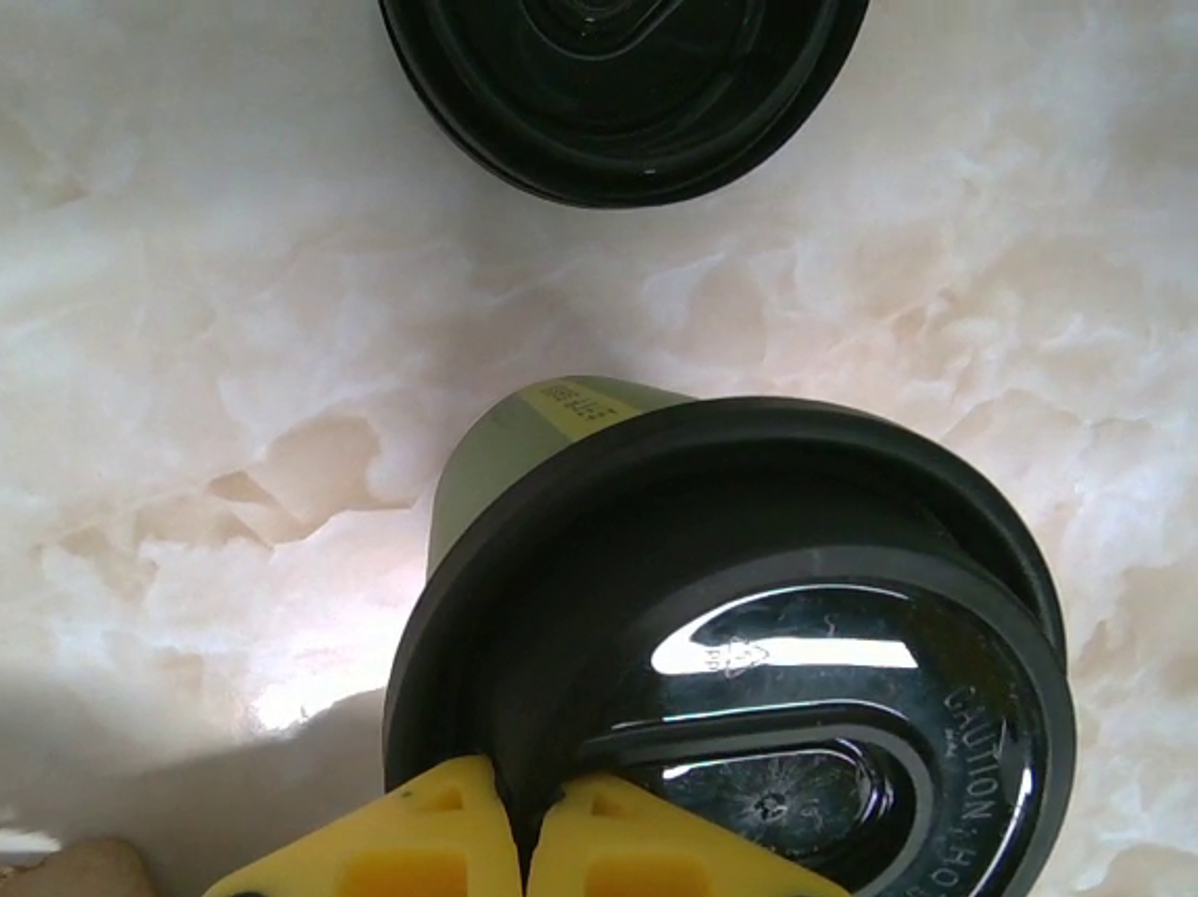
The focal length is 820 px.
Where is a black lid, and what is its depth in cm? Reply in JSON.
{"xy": [591, 103], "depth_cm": 16.1}
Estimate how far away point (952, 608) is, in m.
0.09
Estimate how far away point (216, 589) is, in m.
0.20
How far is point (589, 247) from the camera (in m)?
0.19
